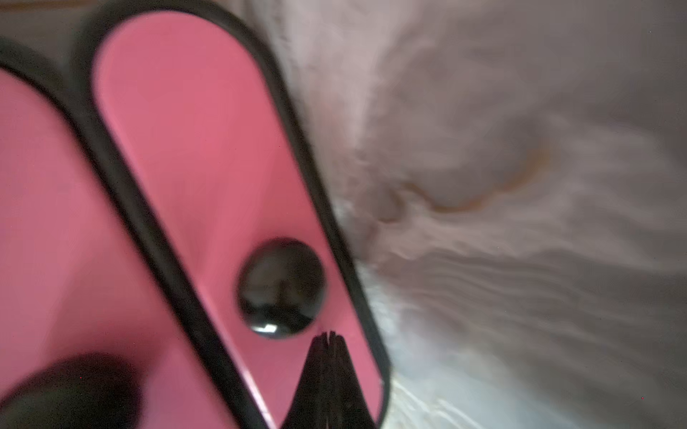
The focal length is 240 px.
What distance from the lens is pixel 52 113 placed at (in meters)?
0.063

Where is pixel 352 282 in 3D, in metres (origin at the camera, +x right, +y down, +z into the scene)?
(0.010, 0.030, 0.108)

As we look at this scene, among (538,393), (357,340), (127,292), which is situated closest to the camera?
(538,393)

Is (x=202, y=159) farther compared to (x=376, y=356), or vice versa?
(x=376, y=356)

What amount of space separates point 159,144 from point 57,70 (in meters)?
0.028

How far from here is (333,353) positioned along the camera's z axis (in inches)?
3.15

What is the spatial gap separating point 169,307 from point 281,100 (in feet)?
0.255

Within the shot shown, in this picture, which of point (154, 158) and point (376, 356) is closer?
point (154, 158)

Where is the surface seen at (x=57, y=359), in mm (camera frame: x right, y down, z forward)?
(-77, 39, 68)

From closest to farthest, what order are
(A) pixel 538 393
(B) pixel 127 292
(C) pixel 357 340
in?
(A) pixel 538 393
(B) pixel 127 292
(C) pixel 357 340

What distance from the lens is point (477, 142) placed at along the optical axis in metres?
0.045

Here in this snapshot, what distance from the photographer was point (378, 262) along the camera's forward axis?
8.9 cm

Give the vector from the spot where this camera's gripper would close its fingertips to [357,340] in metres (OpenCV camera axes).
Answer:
(0.012, 0.005, 0.015)

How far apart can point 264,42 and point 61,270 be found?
91 mm

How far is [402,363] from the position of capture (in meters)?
0.110

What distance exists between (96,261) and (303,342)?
0.239ft

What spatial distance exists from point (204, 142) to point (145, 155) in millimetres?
16

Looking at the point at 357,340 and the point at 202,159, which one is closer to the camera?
the point at 202,159

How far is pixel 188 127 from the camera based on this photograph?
74 millimetres

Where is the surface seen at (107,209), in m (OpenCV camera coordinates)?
(-0.065, -0.001, 0.070)

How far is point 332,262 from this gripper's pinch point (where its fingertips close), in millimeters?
31

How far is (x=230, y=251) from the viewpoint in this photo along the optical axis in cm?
8.5

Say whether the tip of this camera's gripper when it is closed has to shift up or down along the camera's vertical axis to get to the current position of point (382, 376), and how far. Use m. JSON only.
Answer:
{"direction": "down", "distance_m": 0.025}

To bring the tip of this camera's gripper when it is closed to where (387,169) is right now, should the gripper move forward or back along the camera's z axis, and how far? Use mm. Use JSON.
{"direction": "back", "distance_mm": 31}

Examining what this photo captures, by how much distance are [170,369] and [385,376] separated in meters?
0.093

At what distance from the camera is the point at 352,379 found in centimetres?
6.9

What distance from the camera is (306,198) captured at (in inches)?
3.80
